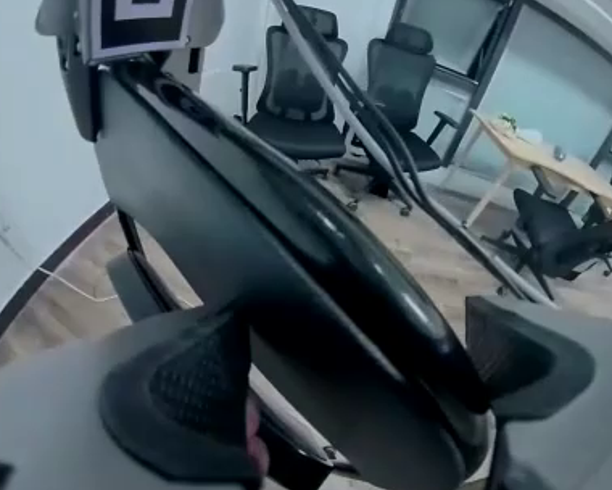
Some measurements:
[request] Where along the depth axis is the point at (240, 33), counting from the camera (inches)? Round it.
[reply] about 60 inches
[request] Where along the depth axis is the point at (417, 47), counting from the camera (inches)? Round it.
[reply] about 45 inches
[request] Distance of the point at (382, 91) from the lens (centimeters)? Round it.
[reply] about 133 centimeters
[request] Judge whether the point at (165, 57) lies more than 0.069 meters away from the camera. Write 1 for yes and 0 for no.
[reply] 1
